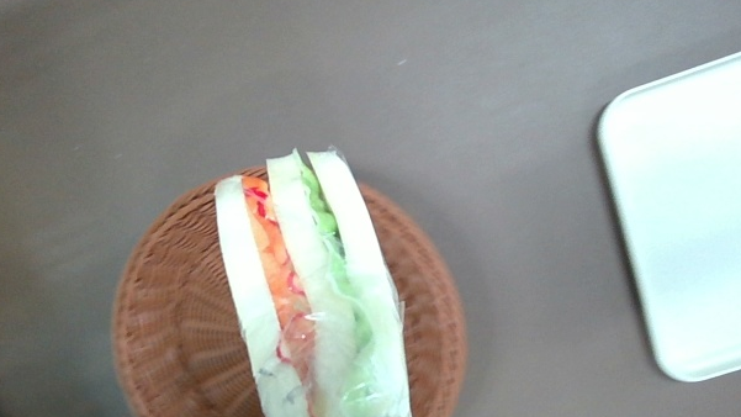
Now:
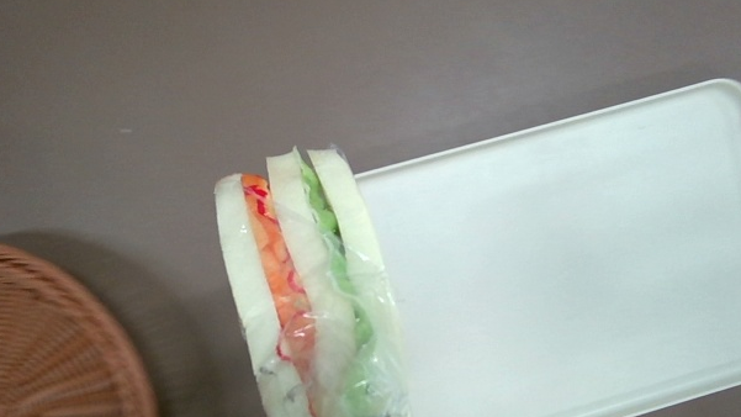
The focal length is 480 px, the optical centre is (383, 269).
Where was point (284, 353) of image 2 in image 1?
moved
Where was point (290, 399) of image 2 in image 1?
moved
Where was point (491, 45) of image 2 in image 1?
out of view
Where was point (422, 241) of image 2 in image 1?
[689, 149]
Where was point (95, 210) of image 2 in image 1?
[374, 137]
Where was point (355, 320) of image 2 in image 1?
moved
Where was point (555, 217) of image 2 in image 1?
out of view
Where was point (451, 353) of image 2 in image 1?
[716, 259]
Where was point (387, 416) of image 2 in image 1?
moved
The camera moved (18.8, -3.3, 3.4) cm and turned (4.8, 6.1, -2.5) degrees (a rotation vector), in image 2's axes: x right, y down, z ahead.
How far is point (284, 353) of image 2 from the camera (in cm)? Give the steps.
In image 1: it moved, so can't triangulate
Depth by eye: about 12.1 cm
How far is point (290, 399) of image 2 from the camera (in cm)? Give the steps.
In image 1: it moved, so can't triangulate
Depth by eye: about 11.7 cm
